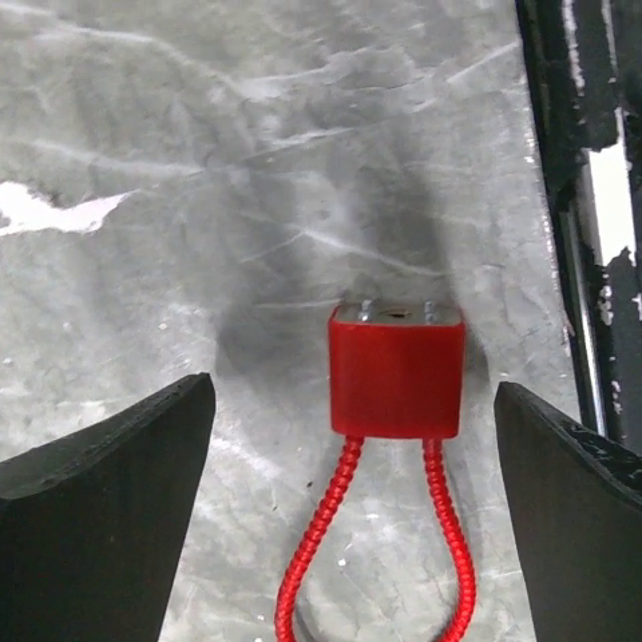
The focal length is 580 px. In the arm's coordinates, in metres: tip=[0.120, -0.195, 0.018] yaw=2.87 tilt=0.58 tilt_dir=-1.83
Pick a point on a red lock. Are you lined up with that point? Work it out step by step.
Red lock: pixel (397, 341)
Spot straight below the gripper: (354, 392)
Offset right in the image ≈ 0.011 m
Offset up in the image ≈ 0.018 m
Image right, in the arm's axes = (cos(yaw), sin(yaw)) = (cos(2.87), sin(2.87)) = (-0.963, 0.268)
Image up, in the arm's axes = (-sin(yaw), cos(yaw)) = (-0.268, -0.963)
Move = offset right × image right + offset up × image up = 0.011 × (-0.963, 0.268) + 0.018 × (-0.268, -0.963) = (-0.015, -0.014) m
Target = tip + move = (0.120, -0.195) + (-0.015, -0.014) = (0.105, -0.209) m
Length of the move = √((-0.015)² + (-0.014)²) = 0.021 m
Lined up (within 0.02 m)? 0.021 ≥ 0.02, so no
